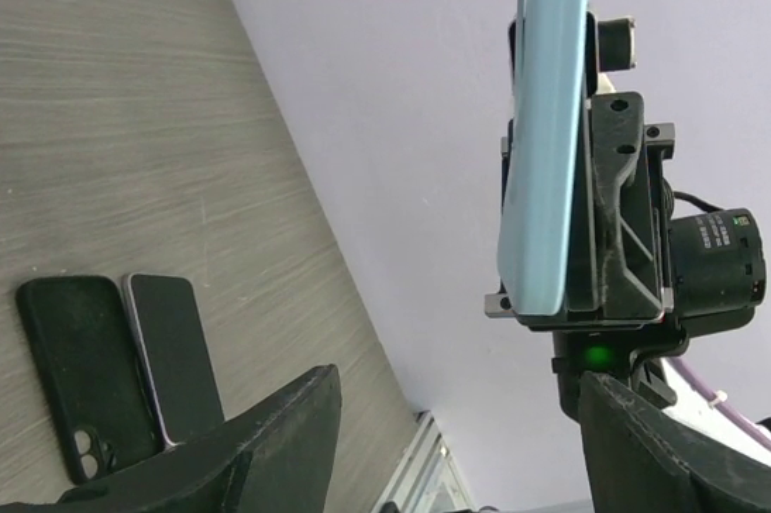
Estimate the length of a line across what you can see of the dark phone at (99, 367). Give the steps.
True size ≈ 7.5 cm
Endpoints: (43, 385), (137, 356)
Size in pixels = sqrt((137 - 43)^2 + (385 - 356)^2) = 98 px
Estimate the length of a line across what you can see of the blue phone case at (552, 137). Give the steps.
True size ≈ 1.6 cm
Endpoints: (513, 134), (577, 139)
Size in pixels = sqrt((577 - 513)^2 + (139 - 134)^2) = 64 px
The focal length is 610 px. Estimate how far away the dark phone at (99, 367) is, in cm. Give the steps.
Depth = focal length * true size / size in pixels = 610 * 7.5 / 98 = 46.7 cm
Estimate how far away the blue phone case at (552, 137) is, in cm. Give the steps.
Depth = focal length * true size / size in pixels = 610 * 1.6 / 64 = 15.2 cm
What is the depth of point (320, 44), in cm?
81.0
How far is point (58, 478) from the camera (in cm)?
40.2
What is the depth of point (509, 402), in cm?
92.7
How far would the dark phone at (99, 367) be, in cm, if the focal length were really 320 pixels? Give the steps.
Depth = focal length * true size / size in pixels = 320 * 7.5 / 98 = 24.5 cm
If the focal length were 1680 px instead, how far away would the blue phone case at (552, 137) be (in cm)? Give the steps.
Depth = focal length * true size / size in pixels = 1680 * 1.6 / 64 = 42.0 cm
